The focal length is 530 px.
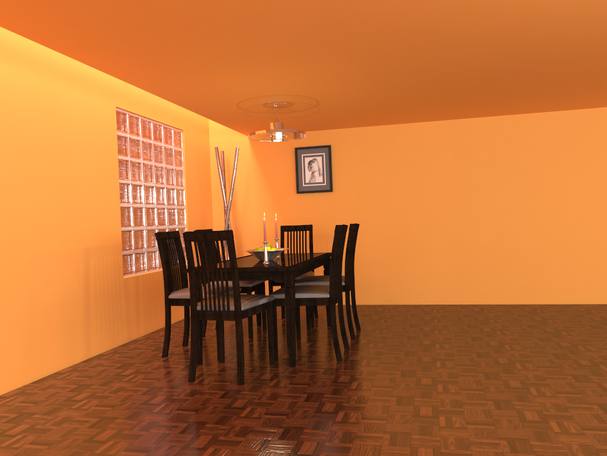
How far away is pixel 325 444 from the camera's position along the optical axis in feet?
6.40

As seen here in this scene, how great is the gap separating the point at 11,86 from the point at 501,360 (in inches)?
122

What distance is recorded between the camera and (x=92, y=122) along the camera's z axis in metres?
3.54

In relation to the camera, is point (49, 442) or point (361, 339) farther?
point (361, 339)

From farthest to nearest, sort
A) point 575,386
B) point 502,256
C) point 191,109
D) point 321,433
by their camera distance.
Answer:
point 502,256, point 191,109, point 575,386, point 321,433

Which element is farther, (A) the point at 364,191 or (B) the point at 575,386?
(A) the point at 364,191

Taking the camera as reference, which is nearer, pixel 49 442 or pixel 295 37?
pixel 49 442

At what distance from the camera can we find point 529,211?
4.73 meters

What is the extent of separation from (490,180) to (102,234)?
3.34m

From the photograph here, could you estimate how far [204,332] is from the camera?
3.92 meters

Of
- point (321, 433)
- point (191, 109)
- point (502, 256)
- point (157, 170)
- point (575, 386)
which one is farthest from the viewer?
point (502, 256)

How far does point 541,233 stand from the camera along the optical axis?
4.72 meters

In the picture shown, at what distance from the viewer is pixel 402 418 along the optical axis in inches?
85.4

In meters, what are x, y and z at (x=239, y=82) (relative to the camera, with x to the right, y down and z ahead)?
(-0.40, -0.91, 3.29)

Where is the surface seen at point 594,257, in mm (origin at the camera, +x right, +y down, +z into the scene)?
(2555, 263, 4619)

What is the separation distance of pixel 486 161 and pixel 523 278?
1105mm

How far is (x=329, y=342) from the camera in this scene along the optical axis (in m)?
3.59

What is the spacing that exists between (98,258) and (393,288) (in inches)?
107

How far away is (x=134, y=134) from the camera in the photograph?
13.4 feet

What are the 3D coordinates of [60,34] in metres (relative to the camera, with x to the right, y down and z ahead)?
(-1.09, -0.87, 2.36)

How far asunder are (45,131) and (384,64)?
2022mm

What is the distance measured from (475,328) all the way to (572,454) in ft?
6.78

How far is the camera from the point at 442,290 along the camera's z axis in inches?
194
